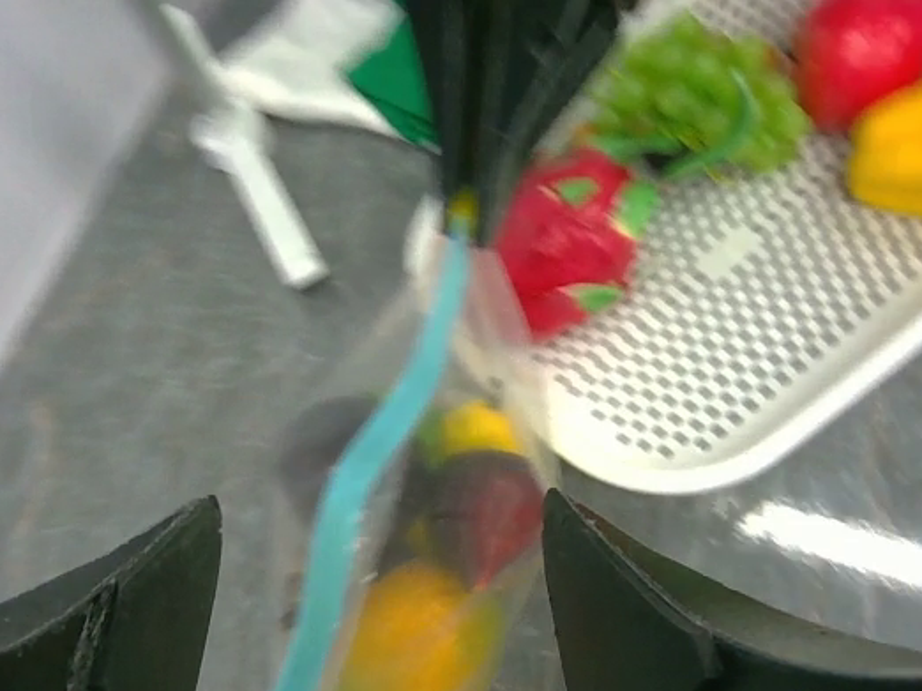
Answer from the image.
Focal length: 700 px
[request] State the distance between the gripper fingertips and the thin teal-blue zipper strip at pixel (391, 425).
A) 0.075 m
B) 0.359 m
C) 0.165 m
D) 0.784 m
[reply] A)
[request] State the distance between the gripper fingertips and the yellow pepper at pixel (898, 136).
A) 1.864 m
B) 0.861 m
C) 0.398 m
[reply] C)
